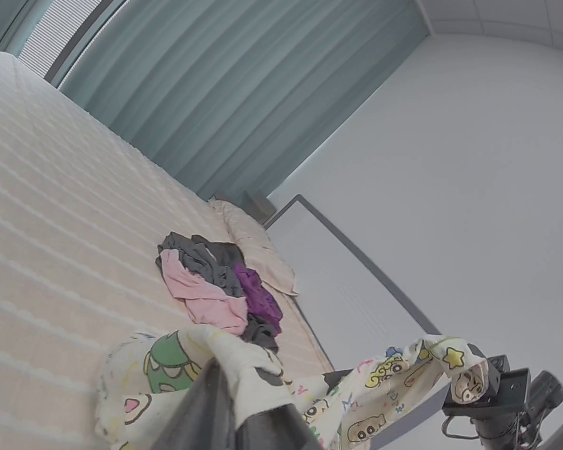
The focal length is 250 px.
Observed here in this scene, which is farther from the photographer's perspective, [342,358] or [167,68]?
[167,68]

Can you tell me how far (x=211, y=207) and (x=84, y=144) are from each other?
32.91 inches

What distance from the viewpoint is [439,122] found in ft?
4.500

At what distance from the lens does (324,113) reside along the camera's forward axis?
1.886m

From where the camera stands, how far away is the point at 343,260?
1271 millimetres

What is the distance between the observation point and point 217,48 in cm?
131.7

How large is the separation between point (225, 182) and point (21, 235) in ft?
5.386

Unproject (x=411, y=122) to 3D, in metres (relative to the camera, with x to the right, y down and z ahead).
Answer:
(0.885, -0.677, 1.520)

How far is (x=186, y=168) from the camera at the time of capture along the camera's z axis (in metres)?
1.641

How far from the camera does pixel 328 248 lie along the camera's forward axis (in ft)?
4.511

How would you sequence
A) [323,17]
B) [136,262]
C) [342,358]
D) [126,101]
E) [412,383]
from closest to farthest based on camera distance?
[412,383] < [136,262] < [342,358] < [126,101] < [323,17]

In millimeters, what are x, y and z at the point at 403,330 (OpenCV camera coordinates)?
(505, 417, 914)

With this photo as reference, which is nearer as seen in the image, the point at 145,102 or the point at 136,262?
the point at 136,262

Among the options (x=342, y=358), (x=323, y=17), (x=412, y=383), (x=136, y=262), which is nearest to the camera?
(x=412, y=383)

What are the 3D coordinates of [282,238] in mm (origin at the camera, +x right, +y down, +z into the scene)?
(11, 91, 1639)

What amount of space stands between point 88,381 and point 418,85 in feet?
7.601

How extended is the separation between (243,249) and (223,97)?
105.2cm

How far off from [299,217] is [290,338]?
88.0cm

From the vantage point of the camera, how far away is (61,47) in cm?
92.7

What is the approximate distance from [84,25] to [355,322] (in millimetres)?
2234

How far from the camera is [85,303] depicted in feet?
1.062

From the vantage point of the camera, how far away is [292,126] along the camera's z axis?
6.020ft
